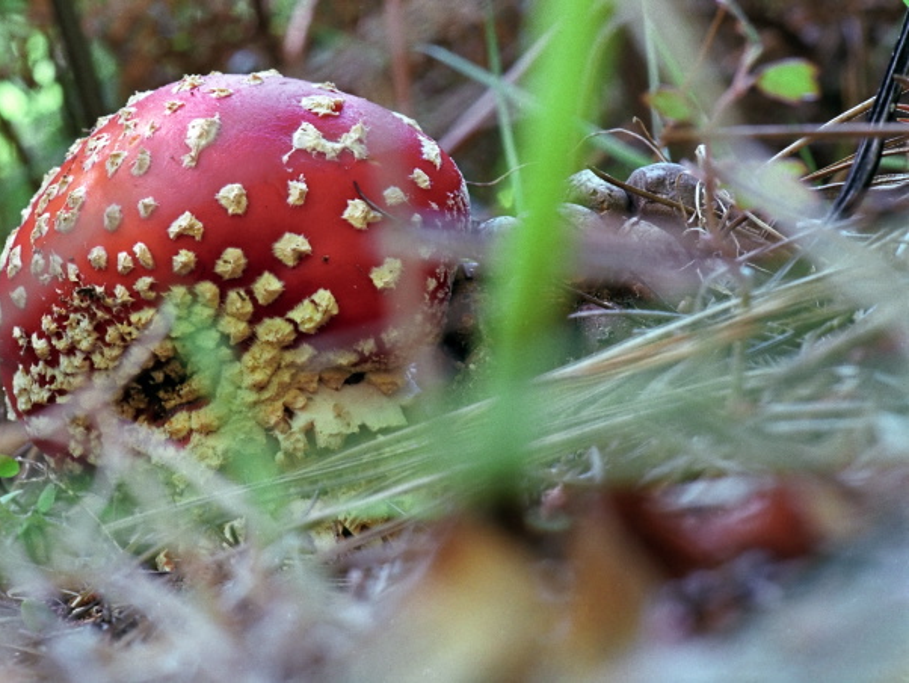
Q: Ignore everything else; how wide is the blurred green leaf @ column 790, row 80? Round it.
A: 0.01 m
